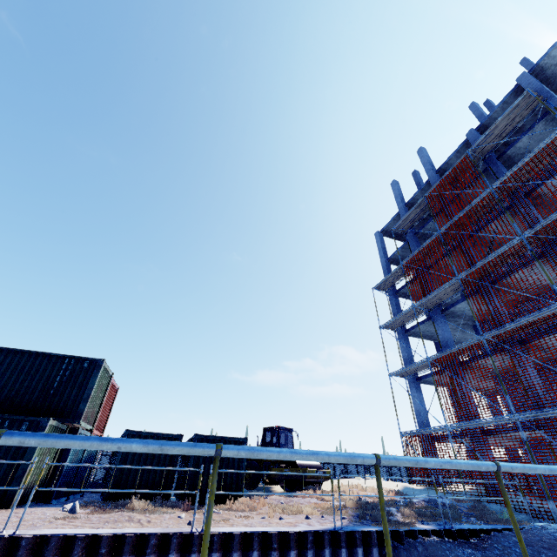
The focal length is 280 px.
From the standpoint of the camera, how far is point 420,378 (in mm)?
21438

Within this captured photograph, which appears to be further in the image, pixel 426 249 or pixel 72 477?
pixel 426 249

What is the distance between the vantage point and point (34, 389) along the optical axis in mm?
11188

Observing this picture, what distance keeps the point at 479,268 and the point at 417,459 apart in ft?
62.5

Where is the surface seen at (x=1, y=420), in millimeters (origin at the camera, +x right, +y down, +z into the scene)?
(-9316, 4782, 9359)

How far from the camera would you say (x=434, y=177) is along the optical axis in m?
24.3

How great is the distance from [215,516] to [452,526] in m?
7.83

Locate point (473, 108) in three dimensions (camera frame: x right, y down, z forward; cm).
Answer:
(1895, -1650, 2702)

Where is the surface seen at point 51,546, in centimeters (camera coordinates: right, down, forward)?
(-482, 569, 592)

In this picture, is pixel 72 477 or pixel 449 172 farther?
pixel 449 172

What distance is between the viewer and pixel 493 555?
8.12 m

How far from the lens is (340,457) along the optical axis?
3.40 feet

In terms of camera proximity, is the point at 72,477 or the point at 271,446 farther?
the point at 271,446

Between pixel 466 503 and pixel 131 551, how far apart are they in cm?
1488

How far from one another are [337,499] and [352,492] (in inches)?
97.7

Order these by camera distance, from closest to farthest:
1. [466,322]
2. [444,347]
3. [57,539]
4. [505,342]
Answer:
[57,539]
[505,342]
[444,347]
[466,322]

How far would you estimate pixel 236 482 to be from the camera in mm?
12039

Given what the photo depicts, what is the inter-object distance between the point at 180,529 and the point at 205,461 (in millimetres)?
5045

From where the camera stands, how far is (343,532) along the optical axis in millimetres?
7801

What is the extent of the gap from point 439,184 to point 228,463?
74.2 feet

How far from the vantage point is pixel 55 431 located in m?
10.5

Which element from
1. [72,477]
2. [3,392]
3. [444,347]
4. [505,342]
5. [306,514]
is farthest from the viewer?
[444,347]

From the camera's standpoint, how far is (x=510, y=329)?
14547 millimetres
